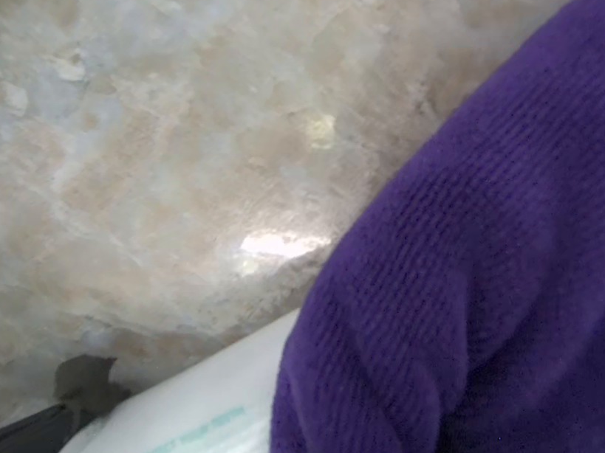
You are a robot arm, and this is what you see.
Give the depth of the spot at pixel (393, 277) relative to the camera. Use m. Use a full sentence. The camera sees the spot at pixel (393, 277) at a depth of 0.084 meters.
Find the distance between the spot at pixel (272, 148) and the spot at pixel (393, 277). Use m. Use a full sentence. The spot at pixel (393, 277) lies at a distance from the spot at pixel (272, 148) of about 0.044 meters.
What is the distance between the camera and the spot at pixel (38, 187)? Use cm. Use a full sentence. Looking through the camera, the spot at pixel (38, 187) is about 13.6 centimeters away.
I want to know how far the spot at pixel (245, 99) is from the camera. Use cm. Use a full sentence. The camera is separated from the spot at pixel (245, 99) by 11.0 centimeters.
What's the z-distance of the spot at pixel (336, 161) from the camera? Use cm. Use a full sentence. The range from the camera to the spot at pixel (336, 161) is 11.0 centimeters.
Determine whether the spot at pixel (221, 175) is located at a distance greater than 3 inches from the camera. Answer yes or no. yes
